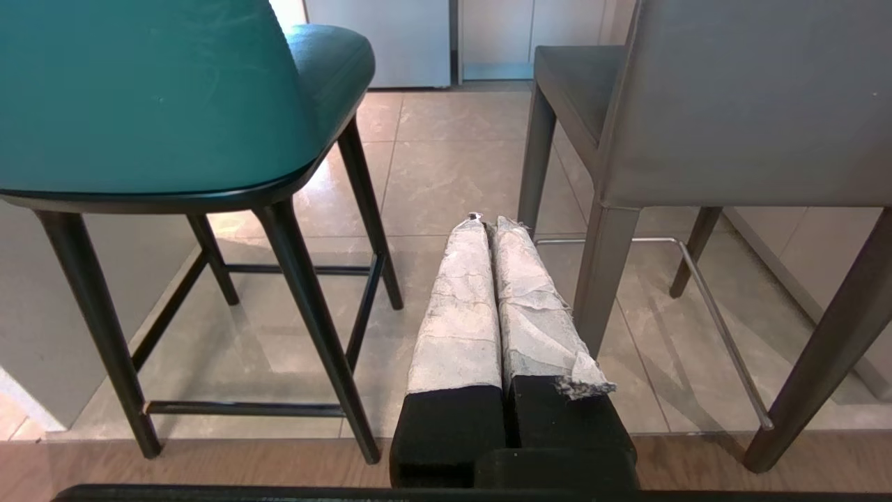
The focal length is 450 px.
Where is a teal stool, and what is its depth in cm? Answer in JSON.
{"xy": [139, 97], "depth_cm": 36.7}
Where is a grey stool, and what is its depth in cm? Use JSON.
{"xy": [752, 104], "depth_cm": 39.1}
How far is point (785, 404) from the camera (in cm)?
68.7
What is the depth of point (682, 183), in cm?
44.1
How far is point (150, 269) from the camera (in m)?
1.10
